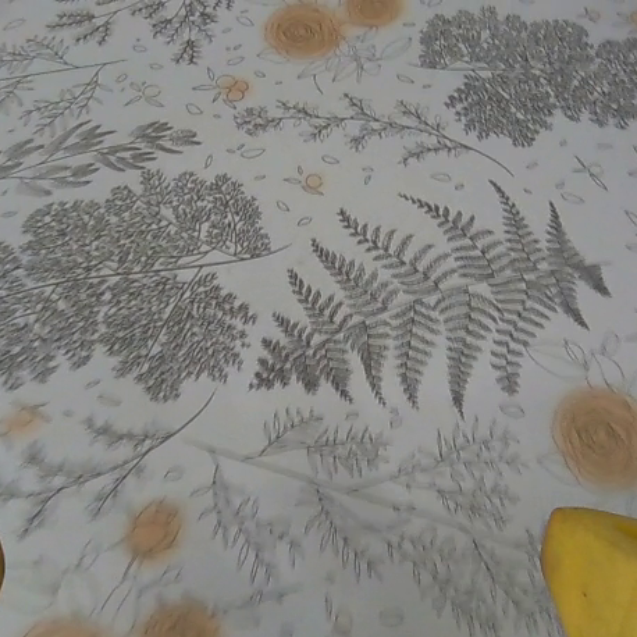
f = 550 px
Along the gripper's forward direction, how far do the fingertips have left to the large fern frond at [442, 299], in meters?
0.143
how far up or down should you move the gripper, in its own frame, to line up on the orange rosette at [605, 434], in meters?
0.052 down
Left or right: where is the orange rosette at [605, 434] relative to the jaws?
right
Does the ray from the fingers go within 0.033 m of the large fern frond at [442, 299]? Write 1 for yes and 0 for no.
0
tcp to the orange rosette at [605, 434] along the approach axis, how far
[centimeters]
10.2
